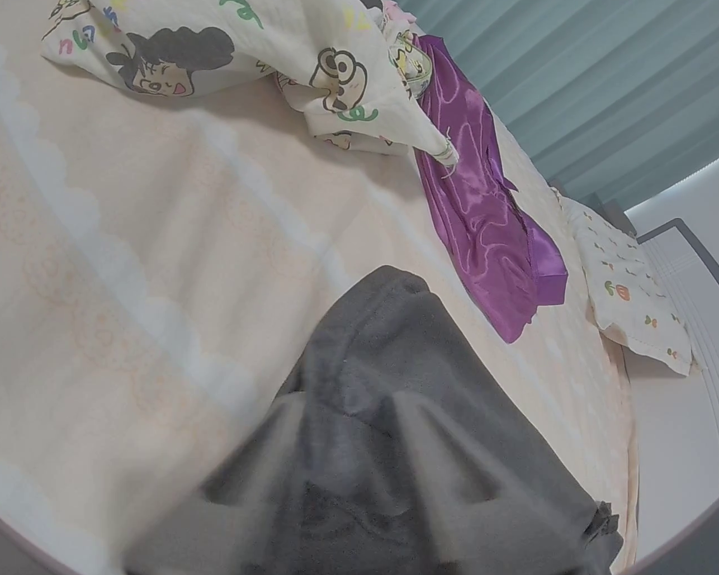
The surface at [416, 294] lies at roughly 142 mm from the camera.
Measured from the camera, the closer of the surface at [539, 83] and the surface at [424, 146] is the surface at [424, 146].
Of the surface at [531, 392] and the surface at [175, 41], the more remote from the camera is the surface at [531, 392].
